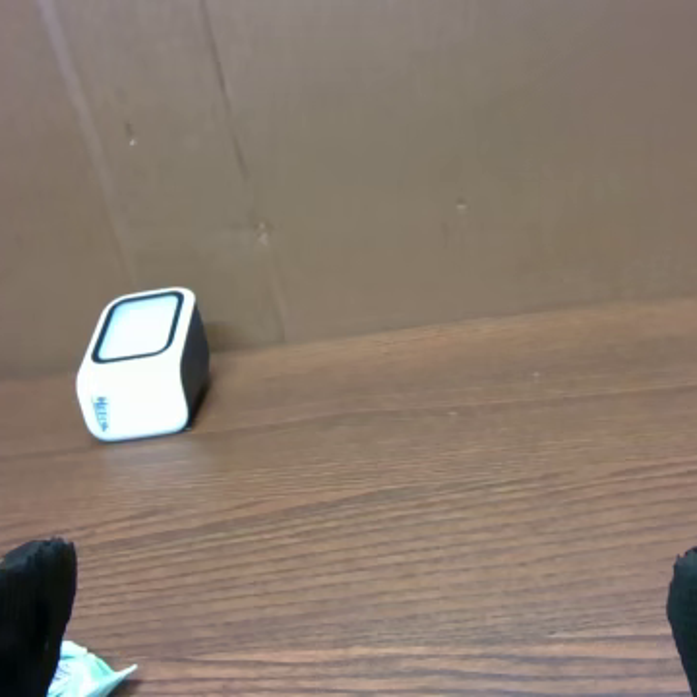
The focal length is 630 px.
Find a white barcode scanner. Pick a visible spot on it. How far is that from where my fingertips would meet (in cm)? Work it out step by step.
Where the fingertips would meet: pixel (370, 576), depth ≈ 9.5 cm
White barcode scanner: pixel (142, 376), depth ≈ 50.4 cm
Forward = object depth − fingertip depth = 50.4 − 9.5 = 40.9 cm
Right of the fingertips ≈ -18.4 cm
Down from the fingertips ≈ -1.0 cm
Straight-line distance = √(forward² + right² + down²) = √(40.9² + (-18.4)² + (-1.0)²) = 44.9 cm
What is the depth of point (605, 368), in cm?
50.3
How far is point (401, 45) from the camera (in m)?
0.535
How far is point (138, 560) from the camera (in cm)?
38.9
